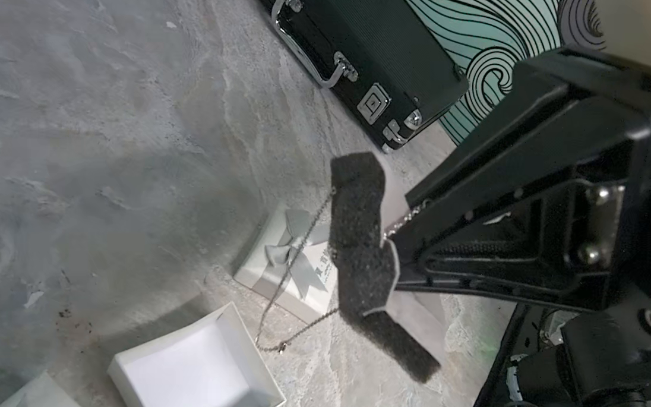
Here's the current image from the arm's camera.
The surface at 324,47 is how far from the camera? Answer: 0.476 metres
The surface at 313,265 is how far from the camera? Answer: 0.326 metres
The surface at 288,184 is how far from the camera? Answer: 0.389 metres
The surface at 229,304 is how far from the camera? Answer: 0.286 metres
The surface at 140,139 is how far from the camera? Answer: 0.337 metres
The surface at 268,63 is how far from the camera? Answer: 0.465 metres
